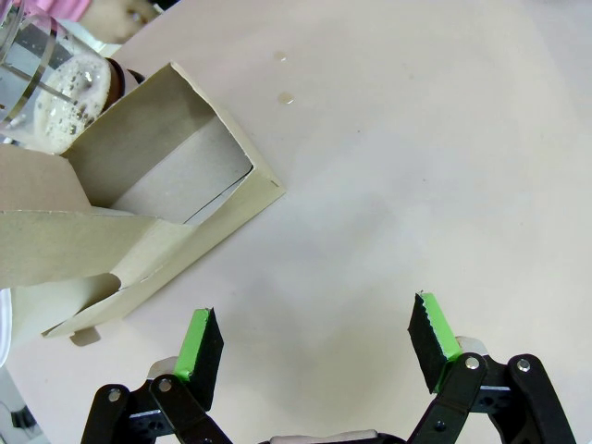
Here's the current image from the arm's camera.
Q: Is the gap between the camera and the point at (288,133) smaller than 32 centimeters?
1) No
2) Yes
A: 2
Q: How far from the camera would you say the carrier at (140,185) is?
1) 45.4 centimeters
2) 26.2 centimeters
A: 2
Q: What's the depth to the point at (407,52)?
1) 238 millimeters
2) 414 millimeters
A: 1
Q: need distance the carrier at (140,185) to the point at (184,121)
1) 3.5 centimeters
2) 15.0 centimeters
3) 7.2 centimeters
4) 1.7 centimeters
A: 3
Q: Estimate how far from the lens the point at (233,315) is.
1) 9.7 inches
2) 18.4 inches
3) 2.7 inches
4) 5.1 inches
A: 1
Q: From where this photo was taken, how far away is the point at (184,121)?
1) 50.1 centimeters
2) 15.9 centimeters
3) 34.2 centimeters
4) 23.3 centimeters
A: 4
